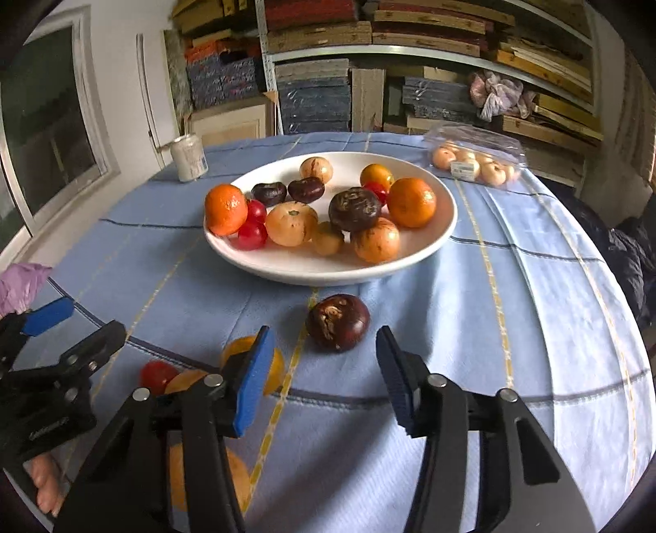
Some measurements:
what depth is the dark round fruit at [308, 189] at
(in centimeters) about 27.6 centimeters
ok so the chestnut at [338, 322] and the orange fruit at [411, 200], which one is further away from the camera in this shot the orange fruit
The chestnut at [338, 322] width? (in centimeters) about 4.0 centimeters
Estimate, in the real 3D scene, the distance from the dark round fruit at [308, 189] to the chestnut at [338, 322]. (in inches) about 6.9 inches
